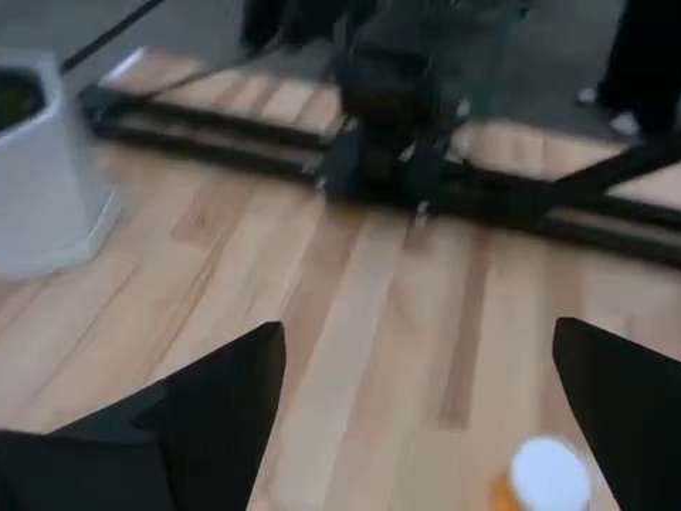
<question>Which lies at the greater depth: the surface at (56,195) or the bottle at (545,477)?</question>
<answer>surface at (56,195)</answer>
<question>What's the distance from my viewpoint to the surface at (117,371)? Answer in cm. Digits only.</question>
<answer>37.2</answer>
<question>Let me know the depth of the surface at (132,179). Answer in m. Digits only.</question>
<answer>0.514</answer>
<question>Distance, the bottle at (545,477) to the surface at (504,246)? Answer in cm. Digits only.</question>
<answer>24.4</answer>
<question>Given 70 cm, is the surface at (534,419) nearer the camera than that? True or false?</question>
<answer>true</answer>
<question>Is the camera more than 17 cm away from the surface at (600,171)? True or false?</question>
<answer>true</answer>
